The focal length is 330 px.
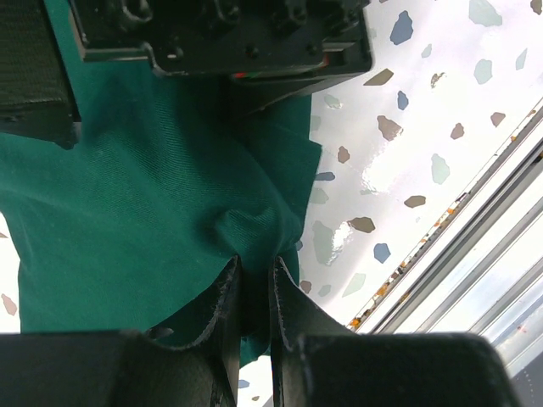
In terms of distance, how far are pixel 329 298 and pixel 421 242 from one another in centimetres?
7.8

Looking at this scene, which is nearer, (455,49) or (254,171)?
(254,171)

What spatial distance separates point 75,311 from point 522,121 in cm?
29.1

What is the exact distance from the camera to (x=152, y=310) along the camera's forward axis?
0.566 feet

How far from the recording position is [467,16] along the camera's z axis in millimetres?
194

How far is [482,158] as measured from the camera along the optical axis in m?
0.212

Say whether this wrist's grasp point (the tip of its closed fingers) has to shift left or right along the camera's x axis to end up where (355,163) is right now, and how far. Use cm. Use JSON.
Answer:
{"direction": "right", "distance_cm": 6.1}

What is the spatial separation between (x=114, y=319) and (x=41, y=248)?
0.184ft

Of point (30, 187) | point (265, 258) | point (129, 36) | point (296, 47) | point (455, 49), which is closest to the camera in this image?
point (129, 36)

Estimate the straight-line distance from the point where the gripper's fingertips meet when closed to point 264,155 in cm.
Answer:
5.2

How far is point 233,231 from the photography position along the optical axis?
0.421 ft

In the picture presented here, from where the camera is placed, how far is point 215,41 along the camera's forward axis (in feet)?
0.239

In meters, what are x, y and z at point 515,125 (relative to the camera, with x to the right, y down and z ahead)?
(0.149, -0.051, 0.205)

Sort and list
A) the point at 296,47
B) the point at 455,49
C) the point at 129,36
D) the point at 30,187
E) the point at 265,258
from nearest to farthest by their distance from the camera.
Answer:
the point at 129,36, the point at 296,47, the point at 265,258, the point at 30,187, the point at 455,49

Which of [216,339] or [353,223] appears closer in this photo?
[216,339]

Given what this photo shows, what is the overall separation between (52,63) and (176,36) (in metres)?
0.030

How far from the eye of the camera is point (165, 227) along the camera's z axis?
0.146m

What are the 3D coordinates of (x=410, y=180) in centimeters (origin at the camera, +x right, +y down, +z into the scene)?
(8.9, -1.8, 22.1)

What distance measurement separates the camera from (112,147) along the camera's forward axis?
144mm

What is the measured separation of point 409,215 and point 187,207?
160mm

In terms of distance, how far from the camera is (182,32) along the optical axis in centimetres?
7.0

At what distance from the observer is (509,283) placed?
228 millimetres

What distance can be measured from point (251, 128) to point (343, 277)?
0.138 m

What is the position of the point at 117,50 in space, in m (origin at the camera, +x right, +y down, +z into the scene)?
(-0.032, -0.031, 0.065)

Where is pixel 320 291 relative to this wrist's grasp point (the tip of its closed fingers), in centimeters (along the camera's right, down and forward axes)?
(4.1, 4.0, 10.2)

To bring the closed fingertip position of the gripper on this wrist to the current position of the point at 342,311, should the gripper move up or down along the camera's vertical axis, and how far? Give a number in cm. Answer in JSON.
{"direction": "down", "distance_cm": 5.6}

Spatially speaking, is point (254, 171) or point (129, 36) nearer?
point (129, 36)
